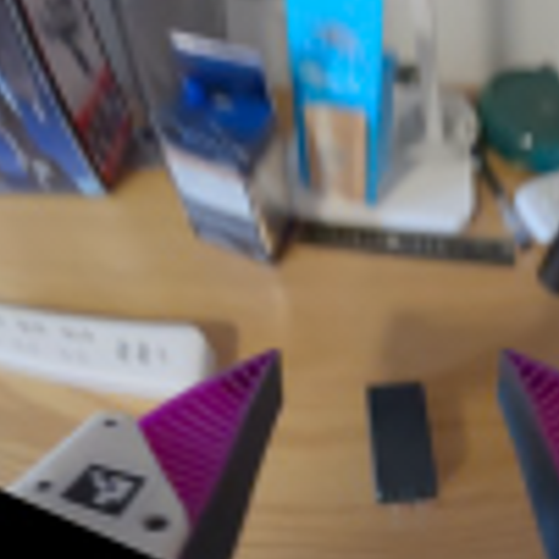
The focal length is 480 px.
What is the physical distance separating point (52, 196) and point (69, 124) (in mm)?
105

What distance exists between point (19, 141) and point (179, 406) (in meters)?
0.306

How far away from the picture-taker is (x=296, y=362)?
0.304 m

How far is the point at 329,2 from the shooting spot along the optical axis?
8.18 inches

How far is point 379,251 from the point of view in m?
0.336

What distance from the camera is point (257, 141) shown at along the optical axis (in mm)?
252

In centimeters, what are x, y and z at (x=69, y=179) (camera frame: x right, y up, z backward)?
(-18.0, 7.2, -37.4)

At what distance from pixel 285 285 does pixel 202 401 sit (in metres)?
0.202

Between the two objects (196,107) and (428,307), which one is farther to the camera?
(428,307)

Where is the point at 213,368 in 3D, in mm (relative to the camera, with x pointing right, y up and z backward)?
(-43, -56, -299)

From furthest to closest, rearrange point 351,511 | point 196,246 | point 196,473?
point 196,246 > point 351,511 > point 196,473

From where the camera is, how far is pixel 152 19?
0.803ft

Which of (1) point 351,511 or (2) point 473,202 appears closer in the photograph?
(1) point 351,511

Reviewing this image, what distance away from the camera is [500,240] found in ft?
1.058

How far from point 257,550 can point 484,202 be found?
0.295 meters

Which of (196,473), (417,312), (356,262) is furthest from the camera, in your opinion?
(356,262)

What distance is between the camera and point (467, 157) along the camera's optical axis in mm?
335

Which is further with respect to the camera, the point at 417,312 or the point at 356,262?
the point at 356,262

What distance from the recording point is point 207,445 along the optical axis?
11.4 centimetres

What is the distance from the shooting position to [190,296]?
33.6 cm

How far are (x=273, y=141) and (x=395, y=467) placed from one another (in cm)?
18.8

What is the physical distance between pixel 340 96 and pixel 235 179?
0.075 m

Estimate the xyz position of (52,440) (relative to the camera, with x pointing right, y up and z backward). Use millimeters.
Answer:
(-159, -117, -290)
